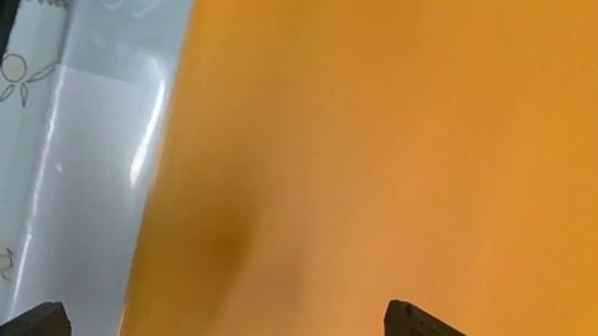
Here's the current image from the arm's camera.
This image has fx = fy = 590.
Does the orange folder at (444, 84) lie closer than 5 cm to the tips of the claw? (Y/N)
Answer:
N
